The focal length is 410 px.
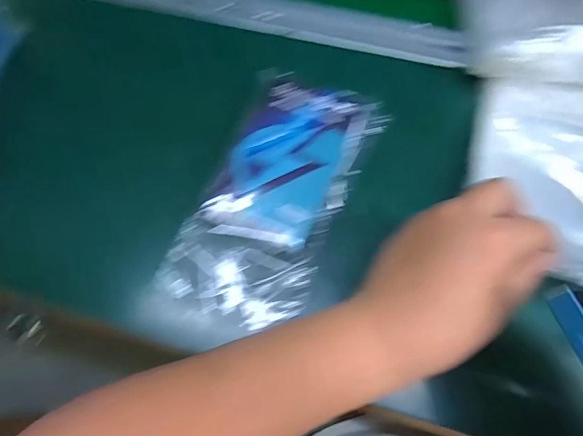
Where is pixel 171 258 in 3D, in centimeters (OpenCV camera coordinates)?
(-8.3, 2.8, 27.5)

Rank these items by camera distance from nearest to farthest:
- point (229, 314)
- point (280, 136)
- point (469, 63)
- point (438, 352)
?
1. point (438, 352)
2. point (229, 314)
3. point (280, 136)
4. point (469, 63)

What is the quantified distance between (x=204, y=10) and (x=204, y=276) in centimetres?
27.8

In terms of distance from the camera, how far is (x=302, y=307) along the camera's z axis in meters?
0.28

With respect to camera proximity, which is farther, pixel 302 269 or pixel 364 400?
pixel 302 269

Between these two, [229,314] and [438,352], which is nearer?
[438,352]

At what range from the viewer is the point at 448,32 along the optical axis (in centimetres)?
37.6

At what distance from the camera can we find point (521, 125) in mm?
341

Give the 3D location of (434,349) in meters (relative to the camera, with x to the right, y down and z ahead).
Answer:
(0.070, 0.065, 0.199)

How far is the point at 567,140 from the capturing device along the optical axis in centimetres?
33.5

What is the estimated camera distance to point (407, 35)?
384mm

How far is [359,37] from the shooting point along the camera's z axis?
390mm

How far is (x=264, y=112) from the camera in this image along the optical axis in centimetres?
32.2

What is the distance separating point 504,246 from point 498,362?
5.37 inches

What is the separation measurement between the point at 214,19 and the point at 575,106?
0.33 meters

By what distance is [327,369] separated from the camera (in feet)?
0.67

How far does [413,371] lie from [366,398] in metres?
0.03

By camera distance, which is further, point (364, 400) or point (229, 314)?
point (229, 314)

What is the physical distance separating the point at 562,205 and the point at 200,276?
0.890 ft

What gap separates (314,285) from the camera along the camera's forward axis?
283 millimetres

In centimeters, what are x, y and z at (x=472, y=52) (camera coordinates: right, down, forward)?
(15.3, -14.0, 35.2)

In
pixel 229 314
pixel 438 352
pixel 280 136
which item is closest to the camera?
pixel 438 352

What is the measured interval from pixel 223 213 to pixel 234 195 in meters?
0.01
